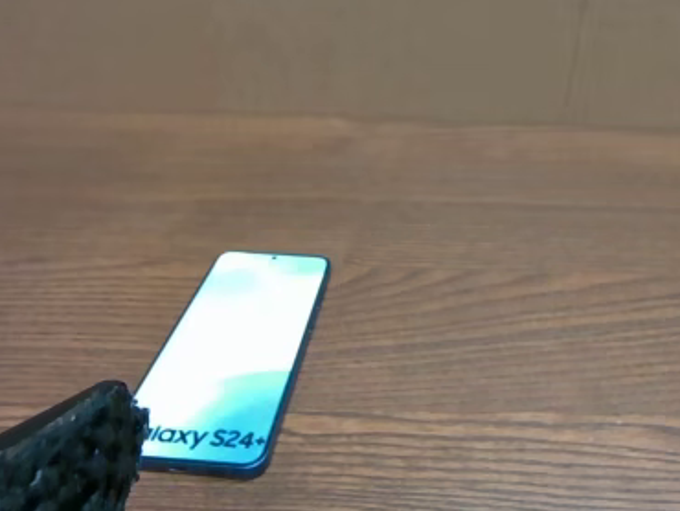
Prompt: i need the depth for the phone
Response: 11.9 inches

Prompt: Camera view: the phone left or right of the gripper?
Response: left

